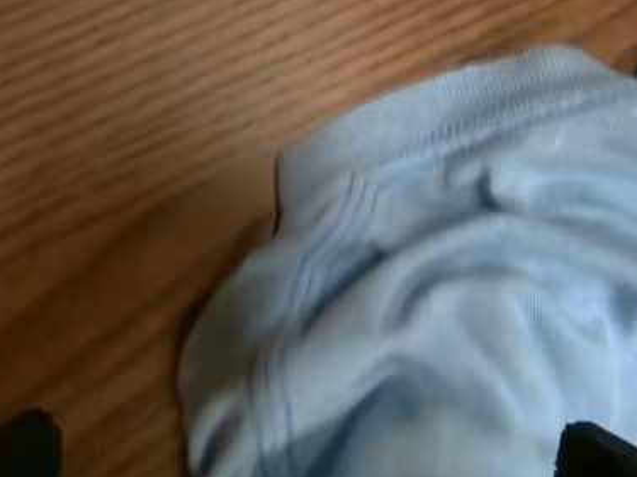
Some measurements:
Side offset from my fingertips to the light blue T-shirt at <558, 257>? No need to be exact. Around 76 millimetres right.
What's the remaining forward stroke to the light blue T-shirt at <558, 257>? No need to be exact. Still 81 millimetres.
